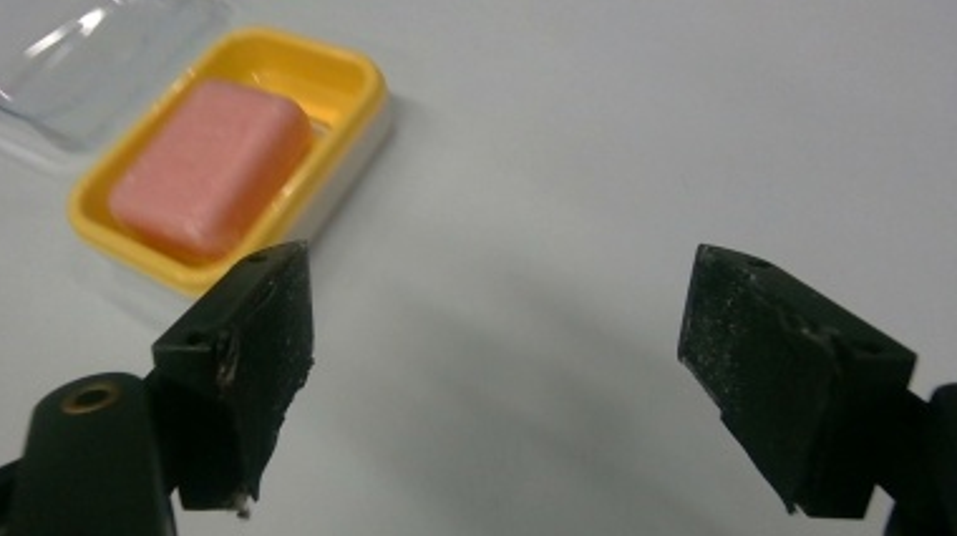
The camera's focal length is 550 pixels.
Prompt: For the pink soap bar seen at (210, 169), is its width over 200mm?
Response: no

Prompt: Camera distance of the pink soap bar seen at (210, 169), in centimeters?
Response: It's about 21.5cm away.

